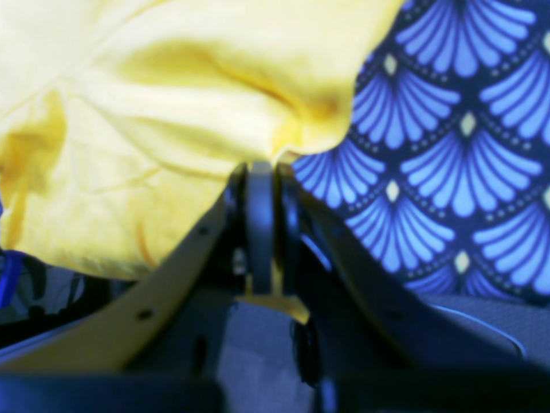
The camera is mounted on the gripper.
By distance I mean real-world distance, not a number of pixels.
Tell me how far it is between point column 342, row 42 and point column 224, row 202.
~6.6 cm

does the camera sit more than 17 cm from point column 517, row 100
no

What is the distance between the camera and point column 37, row 199?
~18.9 cm

need distance point column 517, row 100 to point column 448, row 123
~1.7 cm

Tell me the distance between point column 37, row 199 and point column 118, row 77.
~10.1 cm

Depth to point column 118, row 77, please.
~14.5 cm

Depth to point column 342, row 42, please.
~10.4 cm

what is distance of point column 224, row 202 to the camera
~9.3 cm

